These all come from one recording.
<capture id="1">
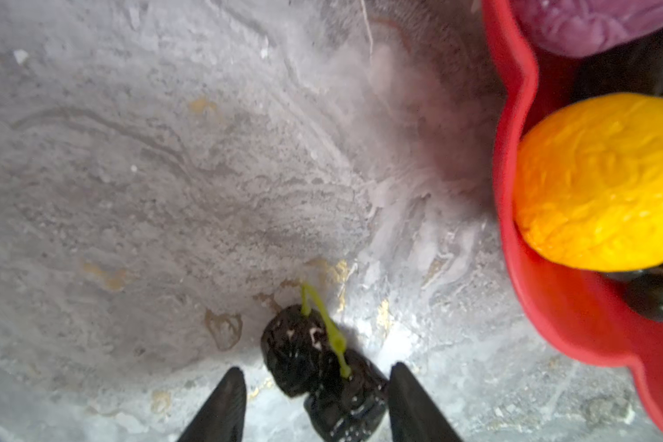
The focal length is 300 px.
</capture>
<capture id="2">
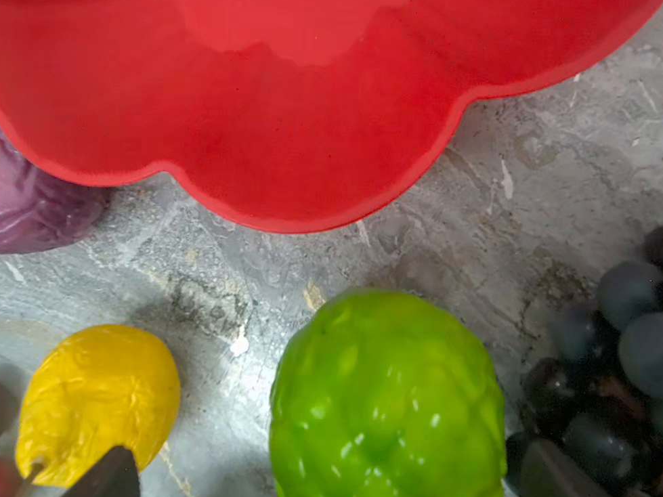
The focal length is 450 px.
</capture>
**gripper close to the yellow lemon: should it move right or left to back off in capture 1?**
Left.

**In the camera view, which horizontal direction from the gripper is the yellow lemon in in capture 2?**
Left.

